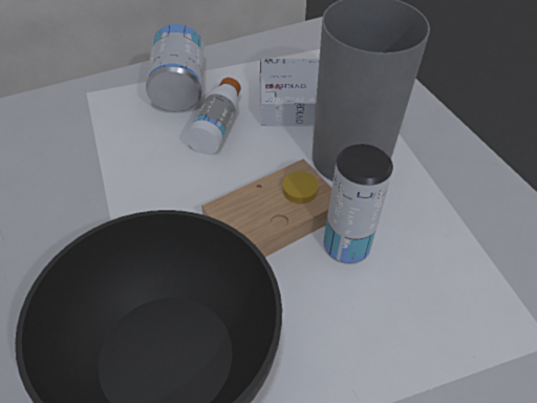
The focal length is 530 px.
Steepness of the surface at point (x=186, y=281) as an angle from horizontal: 48 deg
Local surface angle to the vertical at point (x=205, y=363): 90 deg
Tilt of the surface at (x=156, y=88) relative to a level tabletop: 90 deg
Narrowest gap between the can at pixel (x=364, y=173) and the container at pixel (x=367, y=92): 2.4 inches
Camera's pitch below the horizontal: 50 deg
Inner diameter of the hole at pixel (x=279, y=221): 0.8 inches
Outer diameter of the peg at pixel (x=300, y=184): 1.6 inches
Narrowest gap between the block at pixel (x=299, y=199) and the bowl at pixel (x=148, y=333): 1.0 inches
